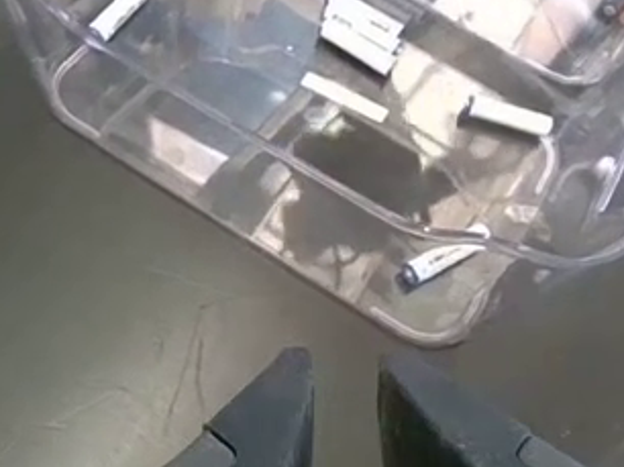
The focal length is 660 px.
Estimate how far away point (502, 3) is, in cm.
36.7
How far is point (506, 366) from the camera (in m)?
0.276
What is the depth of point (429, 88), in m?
0.332
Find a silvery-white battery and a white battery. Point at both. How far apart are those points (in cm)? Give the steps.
Silvery-white battery: at (107, 21), depth ≈ 31.3 cm
White battery: at (488, 109), depth ≈ 32.5 cm
Difference across the image ≈ 18.9 cm
Depth difference = 32.5 − 31.3 = 1.2 cm
Distance = √(difference across the image² + depth difference²) = √(18.9² + 1.2²) = 18.9 cm
